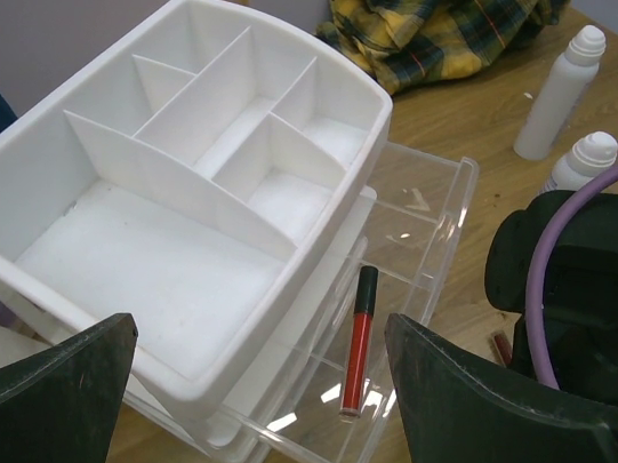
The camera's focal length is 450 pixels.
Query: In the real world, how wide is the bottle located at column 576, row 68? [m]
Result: About 0.042 metres
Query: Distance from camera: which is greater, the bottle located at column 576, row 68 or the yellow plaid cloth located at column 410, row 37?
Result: The yellow plaid cloth
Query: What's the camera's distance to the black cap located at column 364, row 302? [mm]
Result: About 300 millimetres
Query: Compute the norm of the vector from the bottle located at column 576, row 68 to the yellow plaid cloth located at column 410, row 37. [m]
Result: About 0.214 metres
